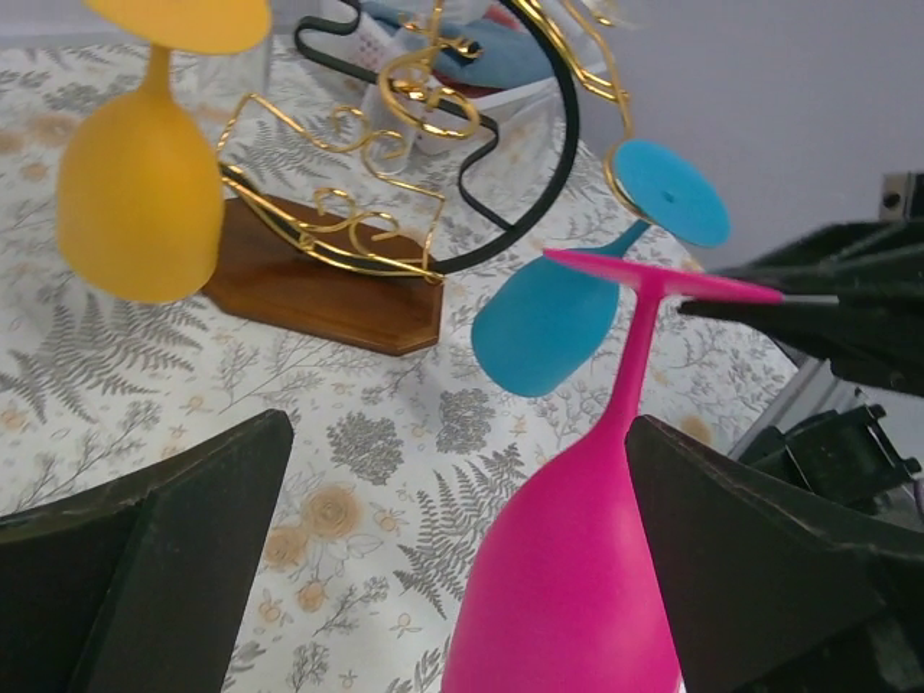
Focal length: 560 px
Q1. Shifting the gripper to the camera's right: is that moving closer to the blue goblet at pixel <546, 321>?
A1. Yes

Q2. I want to add a text label beside the blue goblet at pixel <546, 321> on its side away from the gripper. Should it go to the left or right of the blue goblet at pixel <546, 321>?
A2. Right

